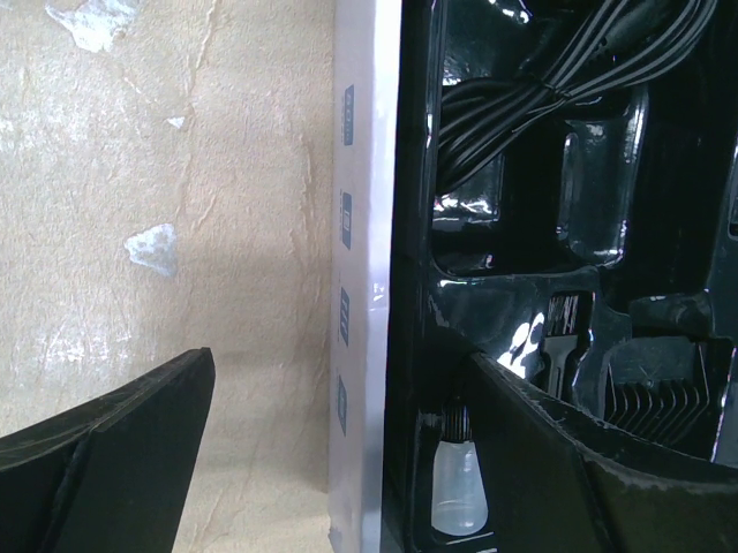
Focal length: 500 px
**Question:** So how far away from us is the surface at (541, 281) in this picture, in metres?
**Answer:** 0.142

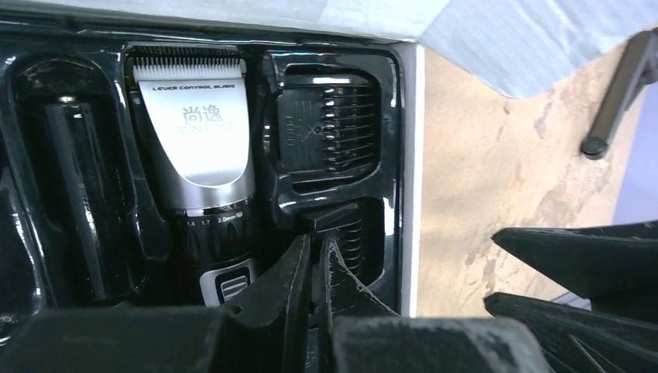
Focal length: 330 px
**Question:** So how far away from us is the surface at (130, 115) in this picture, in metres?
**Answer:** 0.110

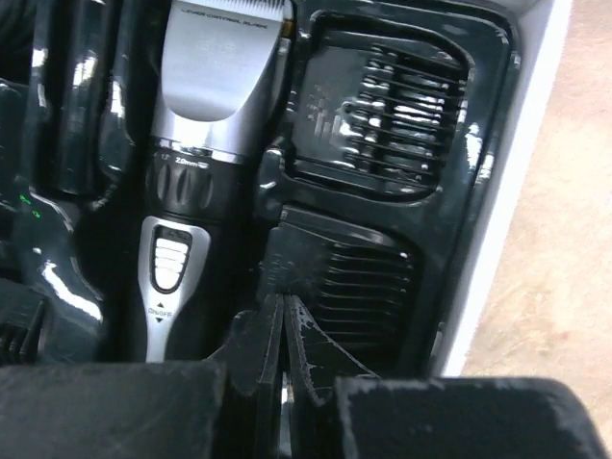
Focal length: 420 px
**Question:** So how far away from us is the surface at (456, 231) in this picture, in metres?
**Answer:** 0.139

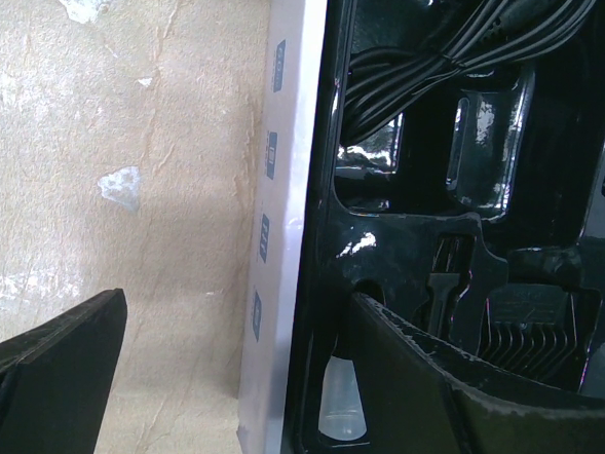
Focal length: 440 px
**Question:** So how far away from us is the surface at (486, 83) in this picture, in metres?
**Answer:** 0.159

